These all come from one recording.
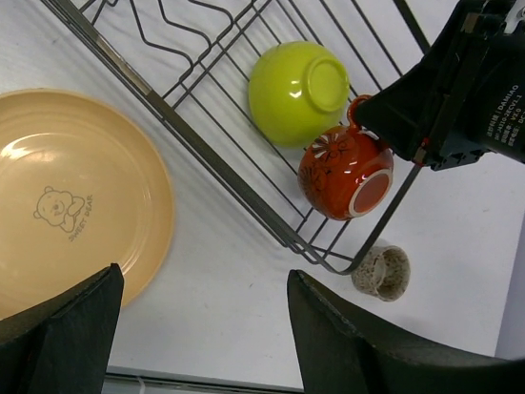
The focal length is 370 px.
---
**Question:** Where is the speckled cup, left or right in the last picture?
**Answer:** right

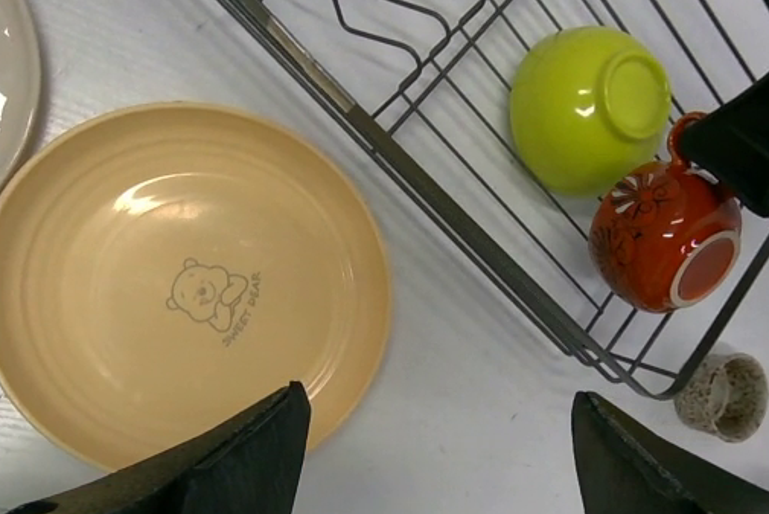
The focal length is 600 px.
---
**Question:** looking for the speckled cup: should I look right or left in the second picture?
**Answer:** right

